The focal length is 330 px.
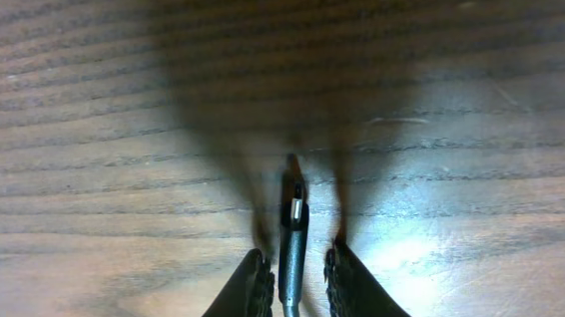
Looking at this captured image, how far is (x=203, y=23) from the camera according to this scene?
59 millimetres

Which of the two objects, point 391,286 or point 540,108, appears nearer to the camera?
point 540,108

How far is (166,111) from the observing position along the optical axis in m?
0.071

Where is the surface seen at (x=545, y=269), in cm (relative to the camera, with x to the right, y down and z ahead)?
(7.4, 3.1, 8.9)

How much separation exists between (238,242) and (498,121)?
0.241 feet

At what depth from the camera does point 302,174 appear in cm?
7.8

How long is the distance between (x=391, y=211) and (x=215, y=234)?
0.165ft

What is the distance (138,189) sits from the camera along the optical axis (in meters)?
0.088

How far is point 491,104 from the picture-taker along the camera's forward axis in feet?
0.201

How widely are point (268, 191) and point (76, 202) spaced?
0.057 meters

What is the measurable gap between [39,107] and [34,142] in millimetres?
12

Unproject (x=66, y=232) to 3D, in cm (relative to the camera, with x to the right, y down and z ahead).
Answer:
(-6.9, 2.4, 10.4)

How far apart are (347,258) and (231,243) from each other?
34mm

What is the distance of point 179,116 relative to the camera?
72 mm

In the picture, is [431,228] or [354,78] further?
[431,228]

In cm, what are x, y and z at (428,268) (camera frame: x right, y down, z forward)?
(4.3, 3.3, 9.4)

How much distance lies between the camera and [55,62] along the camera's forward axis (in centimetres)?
6.7

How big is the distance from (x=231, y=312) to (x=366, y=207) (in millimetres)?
40

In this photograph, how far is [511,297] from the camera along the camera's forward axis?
9.8cm

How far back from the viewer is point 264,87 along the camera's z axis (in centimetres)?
6.5
